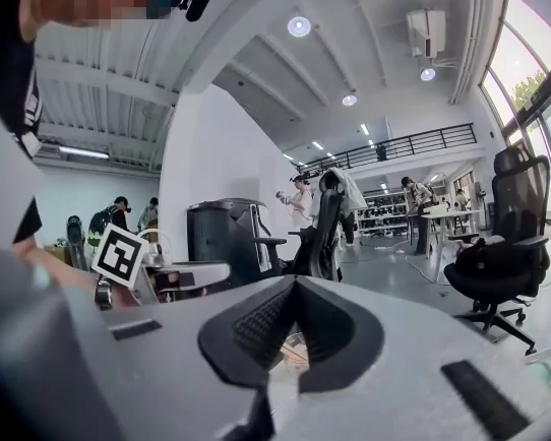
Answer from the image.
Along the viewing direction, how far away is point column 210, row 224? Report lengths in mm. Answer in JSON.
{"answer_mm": 1232}
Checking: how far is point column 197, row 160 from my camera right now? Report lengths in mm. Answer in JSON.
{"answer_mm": 2147}
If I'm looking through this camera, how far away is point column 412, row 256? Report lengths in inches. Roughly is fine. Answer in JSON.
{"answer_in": 84}
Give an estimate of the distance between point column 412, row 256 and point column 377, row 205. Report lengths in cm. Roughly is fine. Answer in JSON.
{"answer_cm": 328}
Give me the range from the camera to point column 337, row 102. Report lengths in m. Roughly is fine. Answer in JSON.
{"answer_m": 4.77}
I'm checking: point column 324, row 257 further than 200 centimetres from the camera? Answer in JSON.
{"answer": false}
